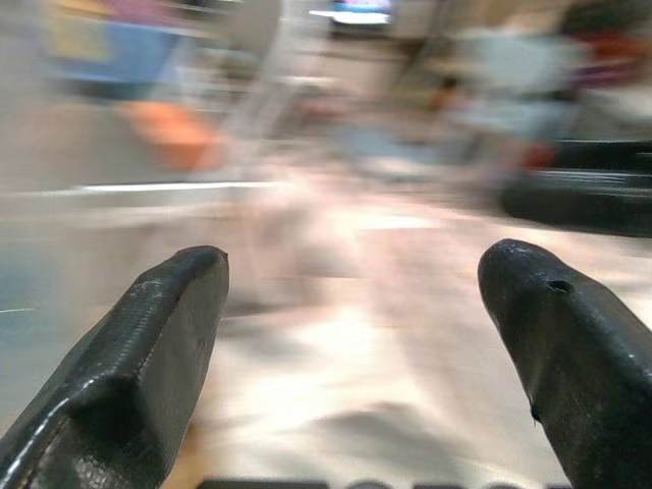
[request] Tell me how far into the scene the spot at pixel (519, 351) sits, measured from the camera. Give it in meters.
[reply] 0.085 meters
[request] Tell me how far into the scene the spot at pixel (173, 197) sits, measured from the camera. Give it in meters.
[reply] 0.794 meters
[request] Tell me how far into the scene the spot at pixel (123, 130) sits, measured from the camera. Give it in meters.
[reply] 0.894 meters
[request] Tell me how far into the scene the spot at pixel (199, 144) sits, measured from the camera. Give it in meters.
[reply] 0.822 meters
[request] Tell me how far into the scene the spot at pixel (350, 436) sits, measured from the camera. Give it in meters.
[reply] 0.875 meters
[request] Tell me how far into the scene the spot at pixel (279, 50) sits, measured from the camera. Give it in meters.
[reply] 0.804 meters
